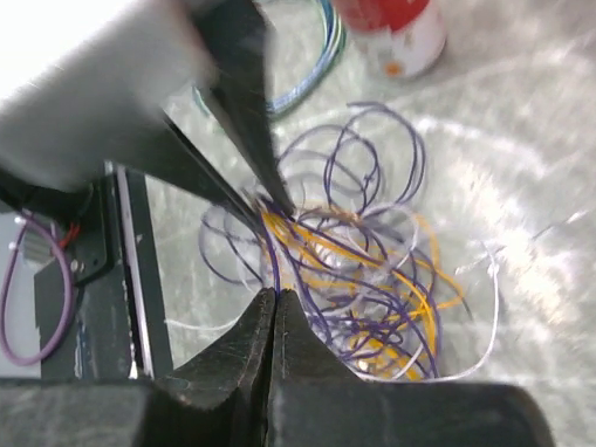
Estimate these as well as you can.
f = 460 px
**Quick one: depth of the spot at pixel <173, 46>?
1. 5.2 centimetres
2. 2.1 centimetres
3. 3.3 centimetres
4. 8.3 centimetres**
4

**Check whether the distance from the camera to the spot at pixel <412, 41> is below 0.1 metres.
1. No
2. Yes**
1

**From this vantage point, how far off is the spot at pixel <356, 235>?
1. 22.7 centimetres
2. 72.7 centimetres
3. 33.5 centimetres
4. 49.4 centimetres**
3

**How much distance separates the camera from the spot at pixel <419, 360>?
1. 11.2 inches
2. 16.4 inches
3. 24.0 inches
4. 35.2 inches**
1

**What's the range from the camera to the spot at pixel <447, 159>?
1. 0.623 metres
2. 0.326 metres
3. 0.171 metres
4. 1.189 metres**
2

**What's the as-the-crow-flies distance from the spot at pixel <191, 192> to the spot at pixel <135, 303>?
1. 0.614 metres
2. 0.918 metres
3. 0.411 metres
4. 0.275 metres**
4

